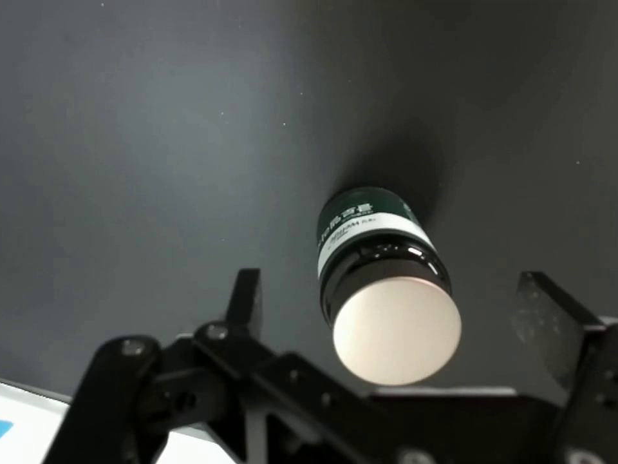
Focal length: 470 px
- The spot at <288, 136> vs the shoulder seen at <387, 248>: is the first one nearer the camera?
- no
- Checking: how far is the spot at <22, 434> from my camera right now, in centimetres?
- About 34.9 cm from the camera.
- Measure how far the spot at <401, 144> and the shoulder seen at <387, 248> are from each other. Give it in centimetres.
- 9.8 cm or so.
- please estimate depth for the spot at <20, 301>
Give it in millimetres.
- Roughly 332 mm.
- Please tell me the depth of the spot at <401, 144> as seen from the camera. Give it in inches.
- About 11.3 in from the camera.
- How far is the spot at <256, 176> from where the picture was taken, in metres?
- The depth is 0.296 m.
